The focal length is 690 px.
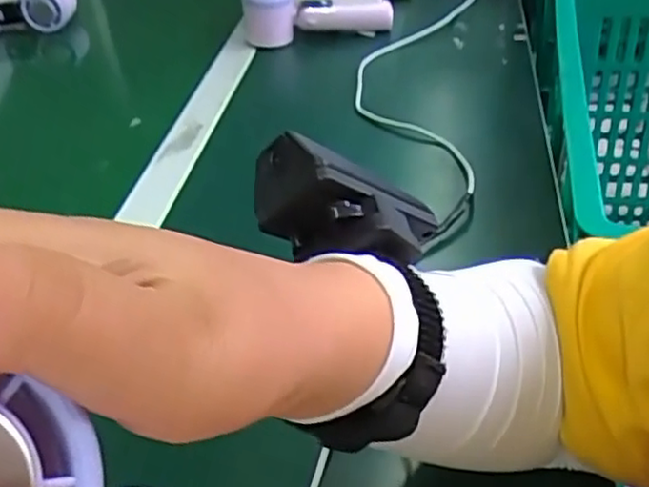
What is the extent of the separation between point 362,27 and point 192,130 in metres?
0.266

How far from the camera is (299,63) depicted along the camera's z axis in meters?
0.829

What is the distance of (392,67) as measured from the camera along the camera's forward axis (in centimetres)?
74.1

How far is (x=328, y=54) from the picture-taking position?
0.824 metres

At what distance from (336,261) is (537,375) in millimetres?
101

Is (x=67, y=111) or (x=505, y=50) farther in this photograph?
(x=67, y=111)

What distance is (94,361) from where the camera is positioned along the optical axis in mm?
111

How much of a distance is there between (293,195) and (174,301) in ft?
0.332

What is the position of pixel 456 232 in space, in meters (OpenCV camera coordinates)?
(0.094, -0.008, 0.497)

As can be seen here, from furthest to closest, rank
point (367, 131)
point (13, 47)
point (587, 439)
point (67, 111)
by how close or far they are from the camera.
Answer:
point (67, 111), point (13, 47), point (367, 131), point (587, 439)

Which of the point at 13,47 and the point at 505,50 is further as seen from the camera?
the point at 13,47

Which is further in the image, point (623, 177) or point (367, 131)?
point (623, 177)

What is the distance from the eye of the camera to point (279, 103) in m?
0.841

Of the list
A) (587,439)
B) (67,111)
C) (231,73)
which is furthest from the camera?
(67,111)

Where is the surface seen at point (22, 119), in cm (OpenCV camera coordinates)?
(-52.6, -21.5, 121.4)

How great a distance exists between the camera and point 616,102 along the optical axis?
0.781m

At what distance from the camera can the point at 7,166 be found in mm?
1254

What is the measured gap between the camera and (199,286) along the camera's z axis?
13.4 centimetres

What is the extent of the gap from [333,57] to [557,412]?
624 mm

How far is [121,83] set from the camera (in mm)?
1534

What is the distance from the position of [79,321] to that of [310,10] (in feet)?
2.443

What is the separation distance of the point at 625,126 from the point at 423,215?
0.633 meters

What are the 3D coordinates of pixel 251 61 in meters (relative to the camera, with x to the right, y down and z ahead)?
(-0.087, -0.216, 0.830)
